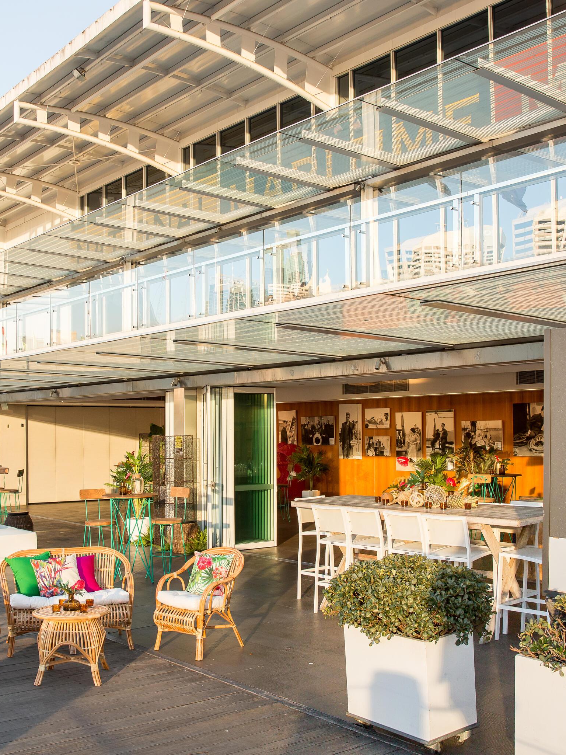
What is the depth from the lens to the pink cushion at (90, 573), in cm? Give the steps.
Edge pixels: (84, 555), (92, 591)
Actual span parallel to the image plane ≈ 33.2 cm
Span in pixels = sqrt((92 - 84)^2 + (591 - 555)^2) = 37 px
Focal length ≈ 780 px
Distance from the camera = focal length * actual span / span in pixels = 780 * 33.2 / 37 = 699.9 cm
